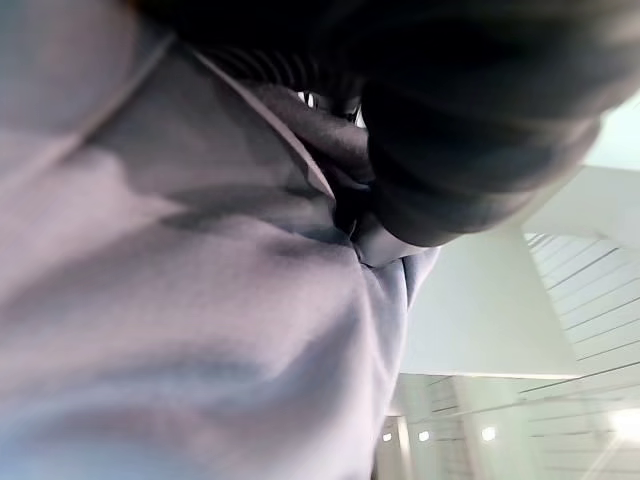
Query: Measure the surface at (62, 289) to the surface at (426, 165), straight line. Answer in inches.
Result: Close to 3.2 inches.
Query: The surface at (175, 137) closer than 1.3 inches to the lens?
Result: No
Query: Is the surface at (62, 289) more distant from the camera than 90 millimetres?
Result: No
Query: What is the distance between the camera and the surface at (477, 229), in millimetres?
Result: Somewhere near 84 millimetres.
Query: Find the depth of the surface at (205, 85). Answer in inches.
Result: Its depth is about 3.3 inches.
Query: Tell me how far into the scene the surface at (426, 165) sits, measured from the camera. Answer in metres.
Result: Somewhere near 0.069 metres.
